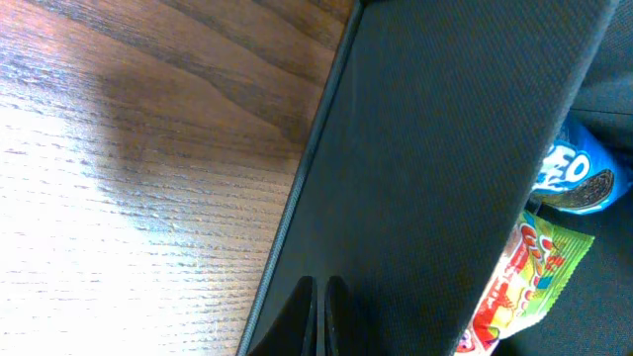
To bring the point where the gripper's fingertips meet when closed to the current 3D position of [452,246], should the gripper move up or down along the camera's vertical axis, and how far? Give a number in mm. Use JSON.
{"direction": "up", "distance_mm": 19}

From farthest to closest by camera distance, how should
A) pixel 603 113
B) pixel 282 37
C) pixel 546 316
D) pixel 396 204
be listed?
pixel 546 316 > pixel 603 113 > pixel 282 37 > pixel 396 204

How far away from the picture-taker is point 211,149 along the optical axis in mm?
111

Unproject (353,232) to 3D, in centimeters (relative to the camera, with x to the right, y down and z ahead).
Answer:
(1.1, 1.7, 9.8)

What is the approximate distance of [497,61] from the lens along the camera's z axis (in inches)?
2.64

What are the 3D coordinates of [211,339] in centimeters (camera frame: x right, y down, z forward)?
(-4.6, 6.8, 13.6)

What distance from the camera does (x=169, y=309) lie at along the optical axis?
0.122 metres

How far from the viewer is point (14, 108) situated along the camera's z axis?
83 mm

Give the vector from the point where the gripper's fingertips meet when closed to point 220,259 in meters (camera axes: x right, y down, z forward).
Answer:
(-0.038, -0.002, 0.031)

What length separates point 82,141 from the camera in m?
0.093

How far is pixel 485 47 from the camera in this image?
0.228 ft

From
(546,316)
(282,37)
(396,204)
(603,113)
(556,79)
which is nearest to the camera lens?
(556,79)

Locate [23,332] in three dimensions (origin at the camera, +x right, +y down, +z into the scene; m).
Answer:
(-0.094, 0.049, 0.101)

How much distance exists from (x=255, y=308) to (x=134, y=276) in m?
0.052

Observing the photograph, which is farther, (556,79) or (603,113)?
(603,113)

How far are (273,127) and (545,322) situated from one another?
22.3 cm

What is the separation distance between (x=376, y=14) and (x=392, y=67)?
25 millimetres

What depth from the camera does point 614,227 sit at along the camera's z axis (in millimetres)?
193

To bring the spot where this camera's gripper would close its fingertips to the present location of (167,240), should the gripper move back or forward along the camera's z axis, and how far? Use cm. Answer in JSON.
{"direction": "forward", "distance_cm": 1.8}

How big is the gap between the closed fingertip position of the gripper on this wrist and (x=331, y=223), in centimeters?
2.4

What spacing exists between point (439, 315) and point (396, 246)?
0.063 ft

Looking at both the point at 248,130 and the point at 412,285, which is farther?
the point at 248,130

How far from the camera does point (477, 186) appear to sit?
0.066m

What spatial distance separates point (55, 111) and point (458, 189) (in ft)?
0.349

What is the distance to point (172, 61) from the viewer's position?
97 millimetres

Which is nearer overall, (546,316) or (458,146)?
(458,146)

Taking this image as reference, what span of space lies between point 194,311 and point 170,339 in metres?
0.014
